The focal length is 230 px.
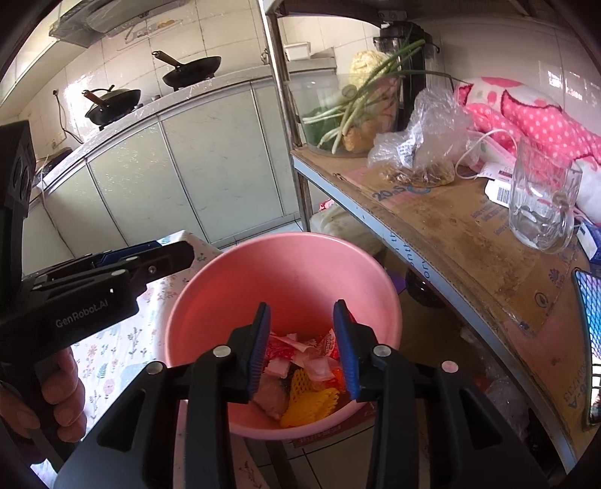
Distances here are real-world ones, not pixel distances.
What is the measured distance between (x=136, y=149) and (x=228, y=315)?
86.3 centimetres

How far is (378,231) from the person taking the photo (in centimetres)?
28.3

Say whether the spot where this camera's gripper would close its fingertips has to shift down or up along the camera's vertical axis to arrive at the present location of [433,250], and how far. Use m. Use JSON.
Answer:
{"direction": "up", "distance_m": 0.035}

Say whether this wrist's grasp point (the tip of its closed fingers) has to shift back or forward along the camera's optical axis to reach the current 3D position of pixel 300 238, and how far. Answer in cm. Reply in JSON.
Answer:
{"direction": "forward", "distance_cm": 14.5}

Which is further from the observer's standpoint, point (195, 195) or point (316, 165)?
point (195, 195)

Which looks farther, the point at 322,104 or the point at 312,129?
the point at 312,129

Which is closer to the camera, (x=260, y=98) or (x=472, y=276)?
(x=472, y=276)

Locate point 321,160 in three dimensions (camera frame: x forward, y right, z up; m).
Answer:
(0.398, 0.035, 0.160)

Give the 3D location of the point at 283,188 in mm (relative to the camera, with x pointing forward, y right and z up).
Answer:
(1051, -88, 279)

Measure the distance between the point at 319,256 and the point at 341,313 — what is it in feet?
0.575

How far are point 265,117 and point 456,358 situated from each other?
3.374 feet

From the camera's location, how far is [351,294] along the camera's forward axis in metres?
0.280

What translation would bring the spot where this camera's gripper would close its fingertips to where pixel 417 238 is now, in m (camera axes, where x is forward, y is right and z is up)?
(0.073, 0.109, 0.046)

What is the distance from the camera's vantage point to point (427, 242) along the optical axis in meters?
0.191

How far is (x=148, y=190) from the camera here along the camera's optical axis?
0.816 meters

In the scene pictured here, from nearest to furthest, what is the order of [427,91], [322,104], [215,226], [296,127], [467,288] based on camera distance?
[467,288]
[427,91]
[322,104]
[296,127]
[215,226]

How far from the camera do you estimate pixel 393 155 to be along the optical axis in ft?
0.789

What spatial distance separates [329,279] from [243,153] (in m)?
0.793

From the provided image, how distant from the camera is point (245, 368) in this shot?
0.232 ft

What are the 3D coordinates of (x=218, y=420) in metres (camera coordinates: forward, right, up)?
(0.046, -0.022, -0.045)

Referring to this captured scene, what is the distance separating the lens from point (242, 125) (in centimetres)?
82.0

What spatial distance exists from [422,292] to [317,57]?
996 mm

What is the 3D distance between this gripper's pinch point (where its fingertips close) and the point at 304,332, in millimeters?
247

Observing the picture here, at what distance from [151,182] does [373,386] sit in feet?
3.422

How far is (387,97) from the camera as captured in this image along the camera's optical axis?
311 millimetres

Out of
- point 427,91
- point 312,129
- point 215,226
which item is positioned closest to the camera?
point 427,91

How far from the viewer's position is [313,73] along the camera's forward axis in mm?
776
